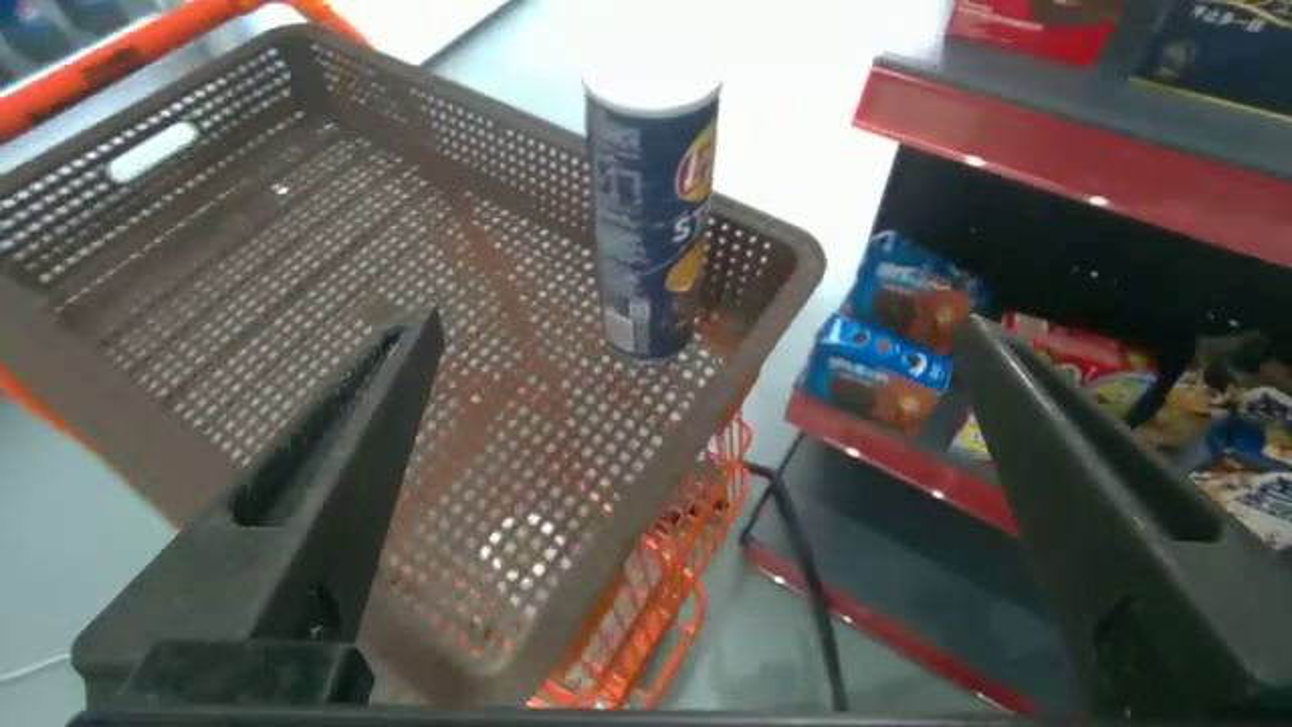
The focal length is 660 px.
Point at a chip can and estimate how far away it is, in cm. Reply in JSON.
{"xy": [653, 114], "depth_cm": 30.2}
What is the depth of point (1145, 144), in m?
0.392
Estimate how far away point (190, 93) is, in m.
0.533
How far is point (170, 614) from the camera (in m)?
0.066
